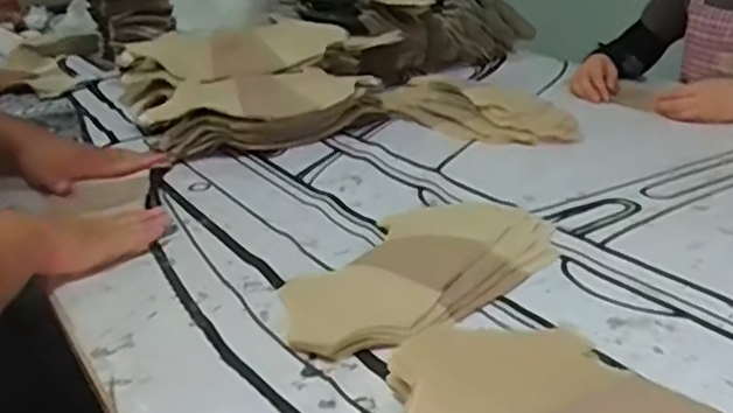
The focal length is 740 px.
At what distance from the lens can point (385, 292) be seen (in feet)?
2.103

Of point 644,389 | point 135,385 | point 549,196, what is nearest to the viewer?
point 644,389

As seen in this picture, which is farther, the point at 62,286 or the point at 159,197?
the point at 159,197

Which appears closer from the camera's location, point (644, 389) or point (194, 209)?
point (644, 389)

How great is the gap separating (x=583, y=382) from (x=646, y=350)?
159mm

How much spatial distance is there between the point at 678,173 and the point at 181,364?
673 mm

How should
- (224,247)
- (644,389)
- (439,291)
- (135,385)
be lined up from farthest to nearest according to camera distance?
(224,247) > (439,291) > (135,385) > (644,389)

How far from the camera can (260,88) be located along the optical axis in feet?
3.895

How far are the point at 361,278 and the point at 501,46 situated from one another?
111.2 centimetres

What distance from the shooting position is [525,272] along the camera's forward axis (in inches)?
28.18

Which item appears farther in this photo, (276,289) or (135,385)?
(276,289)

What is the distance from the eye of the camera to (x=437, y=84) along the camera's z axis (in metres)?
1.292

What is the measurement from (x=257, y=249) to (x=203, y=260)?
0.196 ft

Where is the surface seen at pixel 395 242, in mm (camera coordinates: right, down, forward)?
(30, 37, 765)

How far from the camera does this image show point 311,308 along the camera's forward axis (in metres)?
0.639

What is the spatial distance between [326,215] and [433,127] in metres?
0.349

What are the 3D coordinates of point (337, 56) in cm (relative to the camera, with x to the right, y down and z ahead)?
(-4.9, -25.9, 127.5)

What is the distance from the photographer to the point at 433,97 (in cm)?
128.1

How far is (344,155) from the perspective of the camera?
3.480 ft

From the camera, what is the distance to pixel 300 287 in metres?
0.685

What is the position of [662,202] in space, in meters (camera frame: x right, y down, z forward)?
(0.350, -0.005, 0.873)

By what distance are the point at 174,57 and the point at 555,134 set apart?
61.3 cm

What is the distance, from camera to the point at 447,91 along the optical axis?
1265 millimetres
